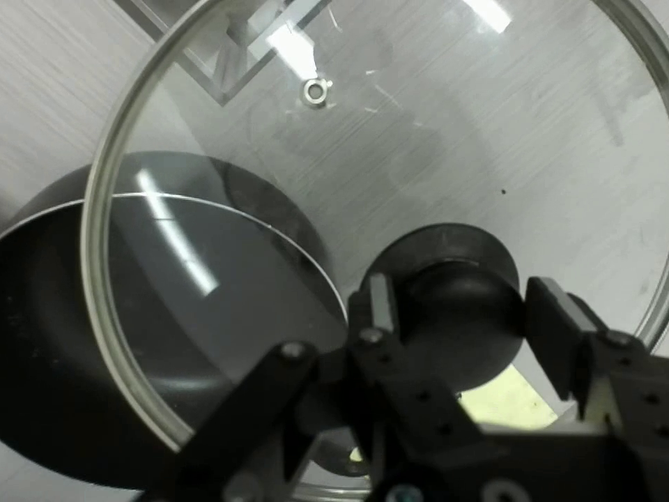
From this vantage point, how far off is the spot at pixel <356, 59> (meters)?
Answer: It's 0.377 meters away.
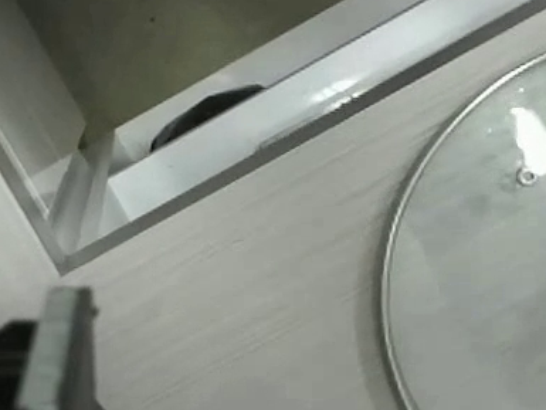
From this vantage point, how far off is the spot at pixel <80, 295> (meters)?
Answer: It's 0.152 meters away.
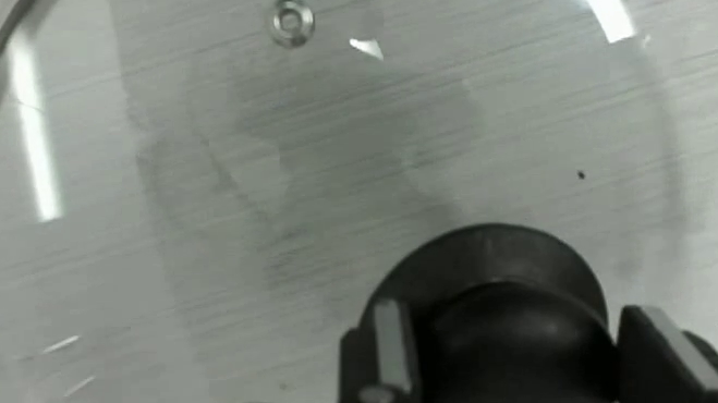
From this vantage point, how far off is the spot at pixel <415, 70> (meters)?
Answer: It's 0.312 meters away.
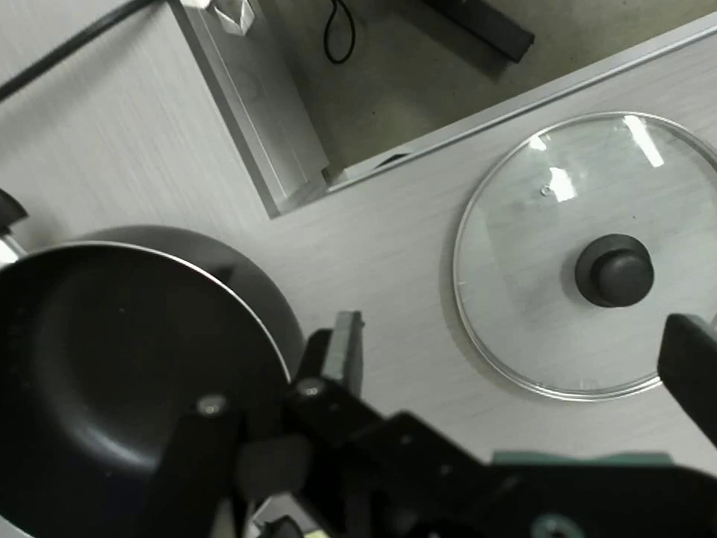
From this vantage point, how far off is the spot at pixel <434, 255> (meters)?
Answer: It's 0.473 meters away.
